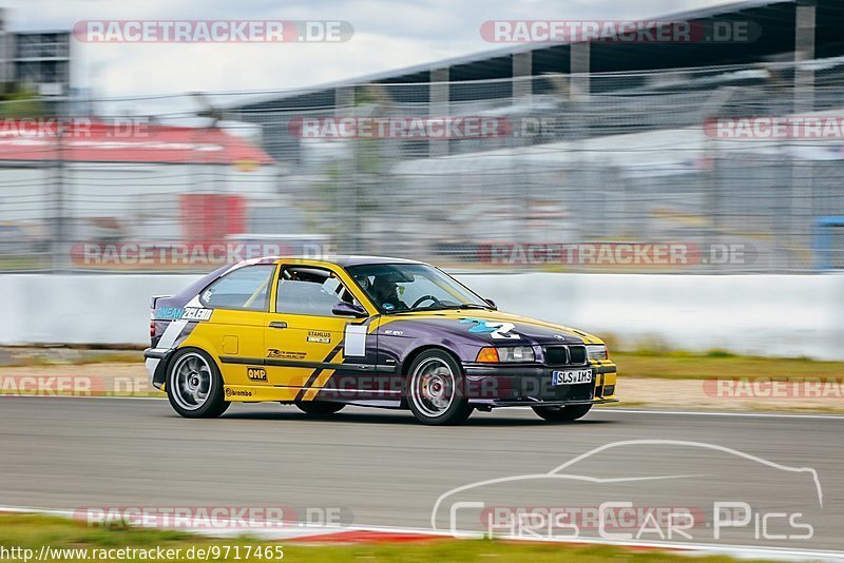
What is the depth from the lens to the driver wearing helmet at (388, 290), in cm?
2087.5
